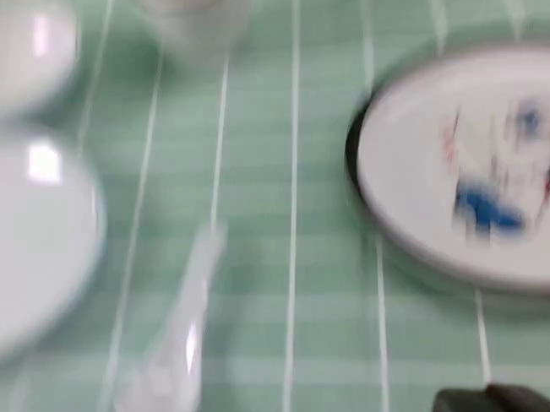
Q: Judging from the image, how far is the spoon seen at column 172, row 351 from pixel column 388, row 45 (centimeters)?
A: A string stretched from the spoon seen at column 172, row 351 to pixel column 388, row 45 would measure 25.3 cm.
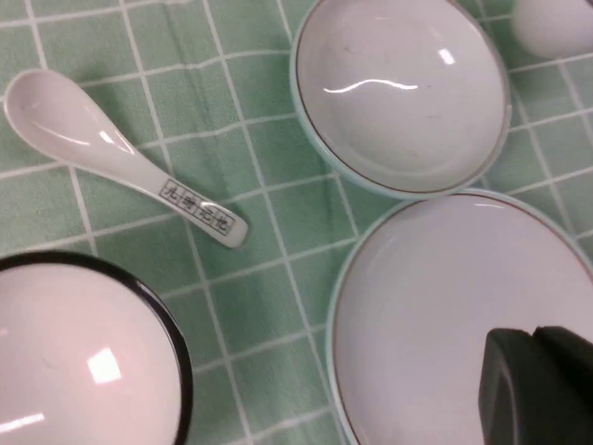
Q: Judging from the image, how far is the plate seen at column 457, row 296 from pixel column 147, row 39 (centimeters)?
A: A string stretched from the plate seen at column 457, row 296 to pixel column 147, row 39 would measure 22.9 cm.
